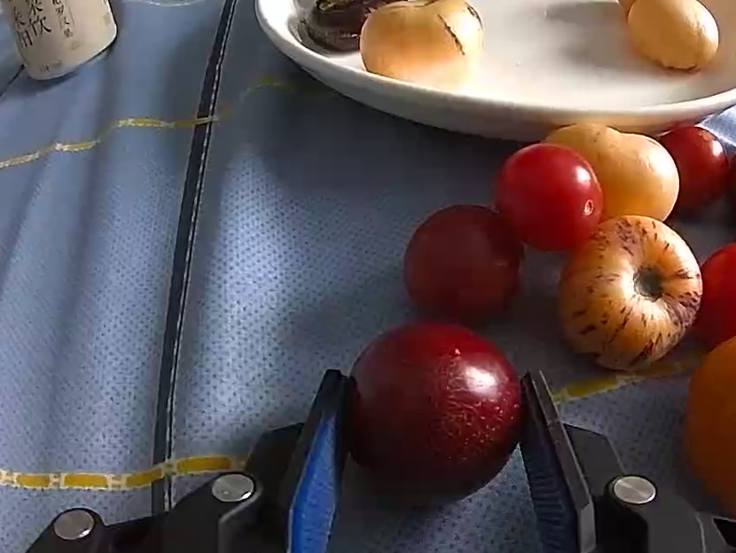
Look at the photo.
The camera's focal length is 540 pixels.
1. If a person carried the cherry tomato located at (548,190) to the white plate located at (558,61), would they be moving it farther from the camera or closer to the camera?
farther
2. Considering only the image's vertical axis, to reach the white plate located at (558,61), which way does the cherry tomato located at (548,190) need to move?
up
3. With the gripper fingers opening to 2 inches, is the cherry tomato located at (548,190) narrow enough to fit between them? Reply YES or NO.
YES
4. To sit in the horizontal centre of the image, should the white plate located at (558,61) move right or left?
left
